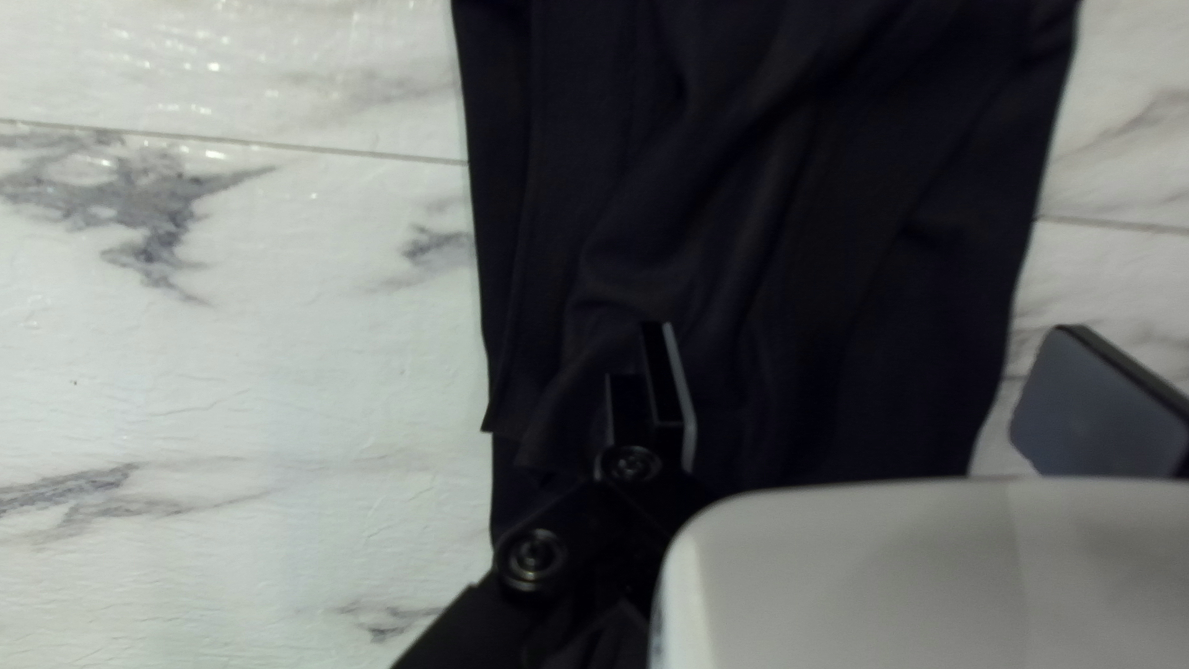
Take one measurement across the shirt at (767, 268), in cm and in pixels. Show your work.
Actual size ≈ 18.3 cm
Endpoints: (479, 268), (1019, 268)
Size in the image = 1019 − 479 = 540 px
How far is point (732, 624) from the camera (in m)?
0.07
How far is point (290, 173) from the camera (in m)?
0.20
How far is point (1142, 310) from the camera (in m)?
0.24
